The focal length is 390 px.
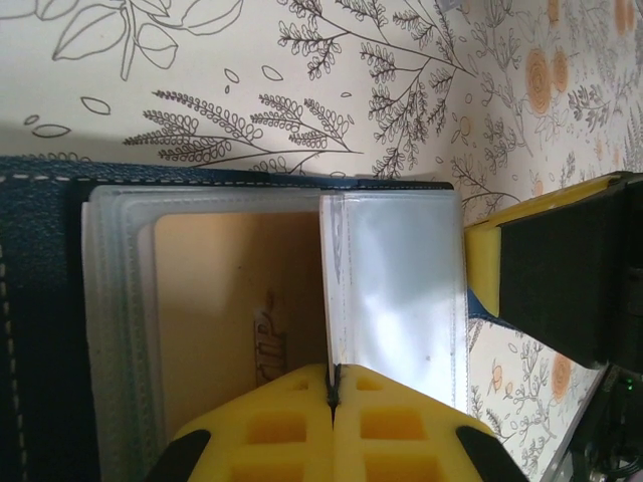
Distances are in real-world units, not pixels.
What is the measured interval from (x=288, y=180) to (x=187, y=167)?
0.102 feet

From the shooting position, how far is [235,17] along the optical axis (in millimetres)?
103

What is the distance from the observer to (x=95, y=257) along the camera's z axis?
0.242 feet

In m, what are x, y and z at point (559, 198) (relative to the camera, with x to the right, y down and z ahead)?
(0.087, -0.016, 0.144)

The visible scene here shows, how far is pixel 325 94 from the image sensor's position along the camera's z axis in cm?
12.4

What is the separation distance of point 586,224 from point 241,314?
4.17 inches

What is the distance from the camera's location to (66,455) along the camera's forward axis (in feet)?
0.240

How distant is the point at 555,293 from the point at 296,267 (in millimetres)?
89

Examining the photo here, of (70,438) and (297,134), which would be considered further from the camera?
(297,134)

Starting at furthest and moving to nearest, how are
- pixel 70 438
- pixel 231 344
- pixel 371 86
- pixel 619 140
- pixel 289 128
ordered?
1. pixel 619 140
2. pixel 371 86
3. pixel 289 128
4. pixel 231 344
5. pixel 70 438

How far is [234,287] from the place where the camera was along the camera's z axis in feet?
0.310

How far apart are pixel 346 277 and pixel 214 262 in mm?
43

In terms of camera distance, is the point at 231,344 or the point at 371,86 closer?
the point at 231,344

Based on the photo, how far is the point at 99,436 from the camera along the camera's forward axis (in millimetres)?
76

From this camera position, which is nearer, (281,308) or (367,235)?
(281,308)

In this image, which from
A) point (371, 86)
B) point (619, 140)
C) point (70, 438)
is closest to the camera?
point (70, 438)

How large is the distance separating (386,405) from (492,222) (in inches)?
4.10

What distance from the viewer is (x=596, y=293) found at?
0.122 m

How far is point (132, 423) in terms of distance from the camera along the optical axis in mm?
79

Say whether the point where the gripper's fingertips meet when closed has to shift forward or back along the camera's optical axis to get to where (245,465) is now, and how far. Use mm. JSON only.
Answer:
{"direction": "back", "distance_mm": 36}

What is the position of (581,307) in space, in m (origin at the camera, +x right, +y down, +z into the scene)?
(0.083, 0.022, 0.126)

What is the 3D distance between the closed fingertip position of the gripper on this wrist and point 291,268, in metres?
0.032

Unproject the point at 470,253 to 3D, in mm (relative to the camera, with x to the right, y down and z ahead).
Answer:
(58, 5, 155)

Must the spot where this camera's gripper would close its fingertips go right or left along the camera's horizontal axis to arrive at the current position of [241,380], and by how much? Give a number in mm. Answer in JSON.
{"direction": "left", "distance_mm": 22}

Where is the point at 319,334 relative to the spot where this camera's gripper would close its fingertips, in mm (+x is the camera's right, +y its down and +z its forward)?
(-3, -7, 19)

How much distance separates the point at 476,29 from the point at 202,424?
0.202 meters

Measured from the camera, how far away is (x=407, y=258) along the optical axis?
0.137m
